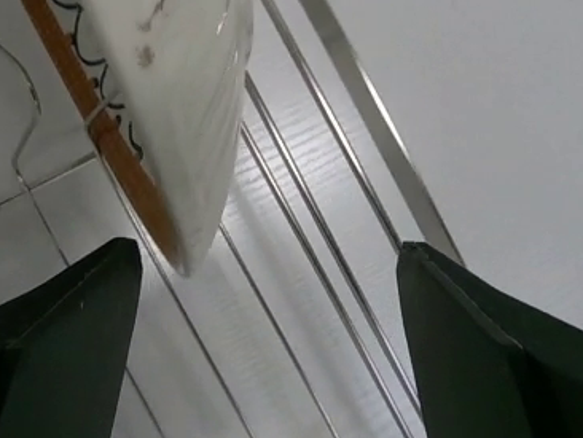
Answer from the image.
[request] Is the point at (445, 298) more than 60 millimetres from where the picture was taken?
[reply] yes
[request] Is the point at (532, 435) more than 200 millimetres from where the picture was taken?
[reply] no
[request] Is the point at (520, 161) more than 150 millimetres from where the picture was taken?
[reply] yes
[request] Is the point at (46, 386) more than 55 millimetres from where the picture was taken?
[reply] yes
